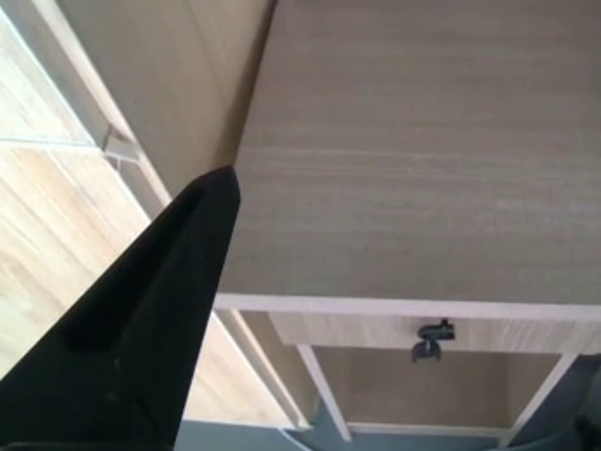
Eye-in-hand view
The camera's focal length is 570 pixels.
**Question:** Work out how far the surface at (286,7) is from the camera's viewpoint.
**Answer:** It's roughly 22 inches from the lens.

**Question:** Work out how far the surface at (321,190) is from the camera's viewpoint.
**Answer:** It's roughly 17 inches from the lens.

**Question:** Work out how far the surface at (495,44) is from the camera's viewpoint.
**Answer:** It's roughly 20 inches from the lens.

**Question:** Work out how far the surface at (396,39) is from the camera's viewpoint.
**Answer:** It's roughly 21 inches from the lens.

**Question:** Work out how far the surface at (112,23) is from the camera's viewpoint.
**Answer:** It's roughly 13 inches from the lens.

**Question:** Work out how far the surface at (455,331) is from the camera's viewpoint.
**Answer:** It's roughly 18 inches from the lens.

